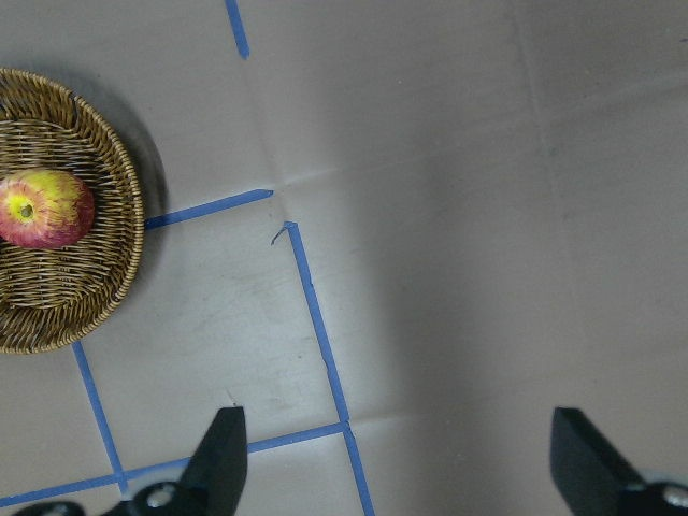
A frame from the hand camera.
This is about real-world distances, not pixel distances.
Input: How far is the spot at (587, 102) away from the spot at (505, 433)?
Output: Estimated: 30.7 centimetres.
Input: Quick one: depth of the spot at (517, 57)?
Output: Its depth is about 42.2 centimetres.
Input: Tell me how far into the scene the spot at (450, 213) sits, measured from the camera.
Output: About 44.4 centimetres.
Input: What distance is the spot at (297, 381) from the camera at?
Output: About 47.0 centimetres from the camera.
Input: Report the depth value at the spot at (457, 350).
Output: Roughly 46.2 centimetres.
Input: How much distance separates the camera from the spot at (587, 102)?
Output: Estimated at 42.7 centimetres.
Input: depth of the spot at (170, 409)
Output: Estimated at 48.0 centimetres.
